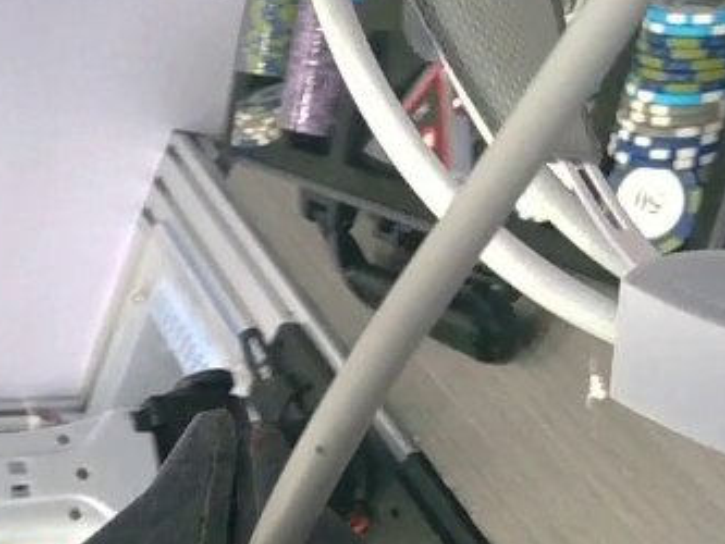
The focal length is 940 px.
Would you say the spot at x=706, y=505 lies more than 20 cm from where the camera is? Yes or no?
Yes.
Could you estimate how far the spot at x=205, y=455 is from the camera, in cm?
About 12.0 cm.
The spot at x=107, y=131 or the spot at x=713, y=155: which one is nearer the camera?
The spot at x=713, y=155.
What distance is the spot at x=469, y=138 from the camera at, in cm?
About 43.5 cm.
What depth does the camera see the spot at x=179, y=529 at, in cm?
About 9.4 cm.
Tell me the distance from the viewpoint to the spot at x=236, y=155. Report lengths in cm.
About 56.2 cm.
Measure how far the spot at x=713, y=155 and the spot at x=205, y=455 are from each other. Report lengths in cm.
About 26.7 cm.
